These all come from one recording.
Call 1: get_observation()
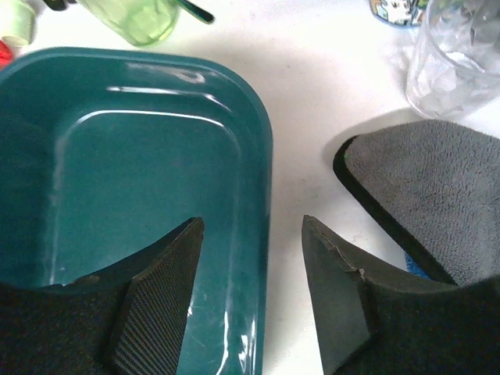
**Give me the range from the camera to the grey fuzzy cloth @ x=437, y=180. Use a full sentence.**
The camera's distance to the grey fuzzy cloth @ x=437, y=180 comes out to 17.3 cm.

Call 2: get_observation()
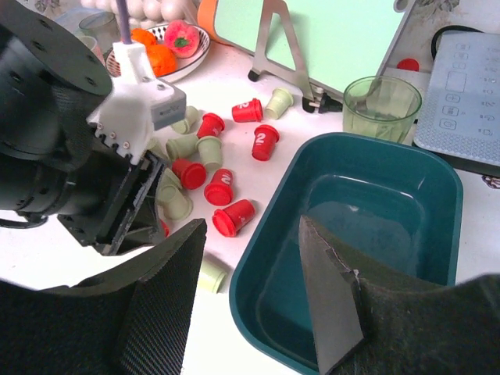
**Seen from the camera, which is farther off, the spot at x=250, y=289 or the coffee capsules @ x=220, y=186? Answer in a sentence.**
Of the two, the spot at x=250, y=289 and the coffee capsules @ x=220, y=186, the farther is the coffee capsules @ x=220, y=186.

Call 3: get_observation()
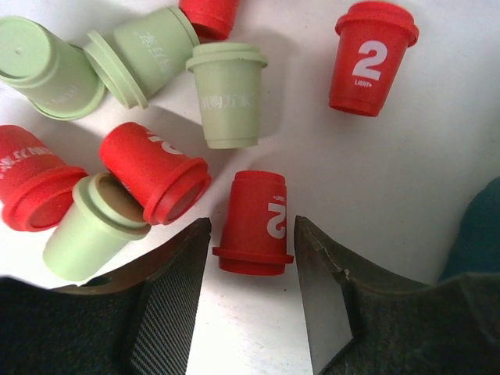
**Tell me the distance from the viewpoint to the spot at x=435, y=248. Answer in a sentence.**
The photo places the spot at x=435, y=248 at a depth of 16.0 cm.

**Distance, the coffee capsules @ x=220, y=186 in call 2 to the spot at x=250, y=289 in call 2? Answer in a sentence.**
The segment joining the coffee capsules @ x=220, y=186 in call 2 and the spot at x=250, y=289 in call 2 has a length of 13.0 cm.

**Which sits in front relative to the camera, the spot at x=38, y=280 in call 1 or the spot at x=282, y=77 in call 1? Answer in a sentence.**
Out of the spot at x=38, y=280 in call 1 and the spot at x=282, y=77 in call 1, closest to the camera is the spot at x=38, y=280 in call 1.

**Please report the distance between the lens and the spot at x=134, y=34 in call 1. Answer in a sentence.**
The z-distance from the camera to the spot at x=134, y=34 in call 1 is 28.5 cm.

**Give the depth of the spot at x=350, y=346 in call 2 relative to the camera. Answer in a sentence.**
From where the picture was taken, the spot at x=350, y=346 in call 2 is about 6.9 cm away.

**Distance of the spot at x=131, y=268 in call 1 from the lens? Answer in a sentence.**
In camera coordinates, the spot at x=131, y=268 in call 1 has a depth of 8.6 cm.

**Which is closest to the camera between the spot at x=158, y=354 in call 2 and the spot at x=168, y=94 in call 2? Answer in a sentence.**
Looking at the spot at x=158, y=354 in call 2 and the spot at x=168, y=94 in call 2, what sits nearer the lens is the spot at x=158, y=354 in call 2.

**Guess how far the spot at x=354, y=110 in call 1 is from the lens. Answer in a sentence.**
Relative to the camera, the spot at x=354, y=110 in call 1 sits at a depth of 24.7 cm.

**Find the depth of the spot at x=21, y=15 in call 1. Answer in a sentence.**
From where the picture was taken, the spot at x=21, y=15 in call 1 is about 32.7 cm away.

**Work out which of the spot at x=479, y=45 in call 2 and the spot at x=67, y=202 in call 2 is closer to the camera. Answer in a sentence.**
Comparing how far the spot at x=479, y=45 in call 2 and the spot at x=67, y=202 in call 2 are from the camera, the nearer is the spot at x=67, y=202 in call 2.

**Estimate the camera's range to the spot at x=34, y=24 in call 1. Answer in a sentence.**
Seen from the camera, the spot at x=34, y=24 in call 1 lies at a depth of 34.6 cm.

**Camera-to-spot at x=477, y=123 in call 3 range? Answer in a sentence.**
Seen from the camera, the spot at x=477, y=123 in call 3 lies at a depth of 16.0 cm.

